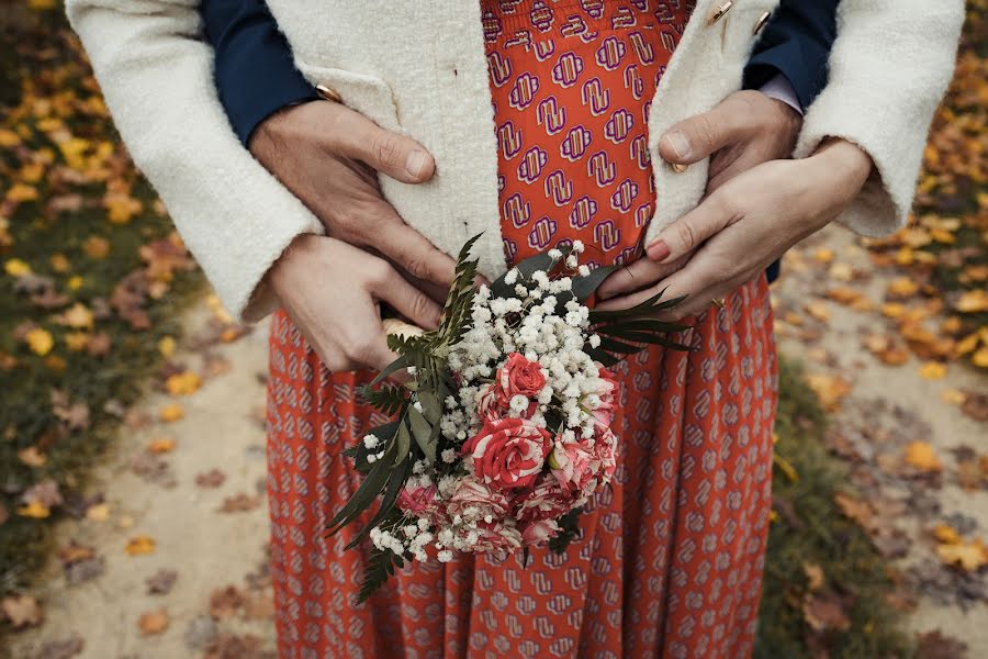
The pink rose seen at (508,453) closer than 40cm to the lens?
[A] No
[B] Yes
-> A
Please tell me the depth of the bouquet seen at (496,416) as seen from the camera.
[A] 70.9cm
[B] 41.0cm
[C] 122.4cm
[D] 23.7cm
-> A
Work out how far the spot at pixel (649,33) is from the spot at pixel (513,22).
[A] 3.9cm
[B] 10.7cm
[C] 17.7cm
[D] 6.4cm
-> B
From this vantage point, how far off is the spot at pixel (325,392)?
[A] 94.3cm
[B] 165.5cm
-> A
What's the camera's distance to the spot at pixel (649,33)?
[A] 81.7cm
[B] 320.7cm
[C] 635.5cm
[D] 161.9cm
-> A
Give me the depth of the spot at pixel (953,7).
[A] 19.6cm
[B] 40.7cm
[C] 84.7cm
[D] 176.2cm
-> C
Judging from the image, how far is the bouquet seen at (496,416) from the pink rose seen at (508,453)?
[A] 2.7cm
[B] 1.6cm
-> A
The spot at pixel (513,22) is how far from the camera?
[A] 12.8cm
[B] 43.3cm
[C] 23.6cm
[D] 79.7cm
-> D
